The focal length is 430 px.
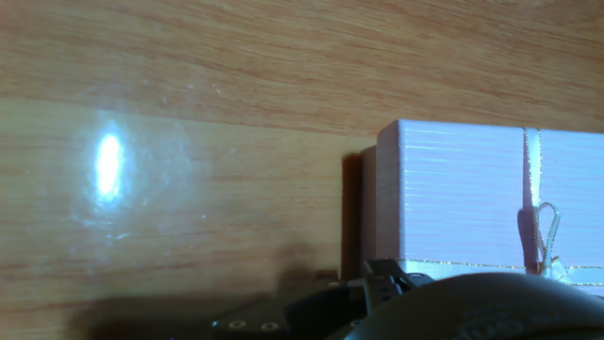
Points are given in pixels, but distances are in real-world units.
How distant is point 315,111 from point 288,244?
0.288 feet

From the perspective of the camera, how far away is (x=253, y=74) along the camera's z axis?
0.27 meters

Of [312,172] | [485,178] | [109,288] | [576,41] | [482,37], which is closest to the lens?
[485,178]

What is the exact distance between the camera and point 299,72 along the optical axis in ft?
0.92

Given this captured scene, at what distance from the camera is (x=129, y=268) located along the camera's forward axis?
0.745ft

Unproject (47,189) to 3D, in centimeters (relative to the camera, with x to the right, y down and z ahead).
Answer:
(-13.2, 0.9, 21.7)

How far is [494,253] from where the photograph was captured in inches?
7.64

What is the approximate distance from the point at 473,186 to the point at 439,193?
0.02 meters

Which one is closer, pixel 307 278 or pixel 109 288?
pixel 109 288

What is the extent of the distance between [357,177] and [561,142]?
0.393ft

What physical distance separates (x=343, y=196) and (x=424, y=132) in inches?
3.69

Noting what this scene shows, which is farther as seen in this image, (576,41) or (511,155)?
(576,41)

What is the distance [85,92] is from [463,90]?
10.38 inches

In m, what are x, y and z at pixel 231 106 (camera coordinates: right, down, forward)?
(-0.047, -0.040, 0.260)

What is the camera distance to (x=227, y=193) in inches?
9.94

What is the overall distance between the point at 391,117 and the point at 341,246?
0.323ft

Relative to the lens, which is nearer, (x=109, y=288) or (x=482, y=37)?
(x=109, y=288)

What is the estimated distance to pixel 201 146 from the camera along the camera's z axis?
9.83 inches

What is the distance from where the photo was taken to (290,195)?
0.27 metres

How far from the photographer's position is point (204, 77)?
25.5 cm

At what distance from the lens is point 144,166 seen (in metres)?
0.24

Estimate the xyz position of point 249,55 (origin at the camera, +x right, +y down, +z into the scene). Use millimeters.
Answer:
(-37, -73, 268)

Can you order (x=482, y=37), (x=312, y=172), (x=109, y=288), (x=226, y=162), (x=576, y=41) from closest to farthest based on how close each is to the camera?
(x=109, y=288) → (x=226, y=162) → (x=312, y=172) → (x=482, y=37) → (x=576, y=41)
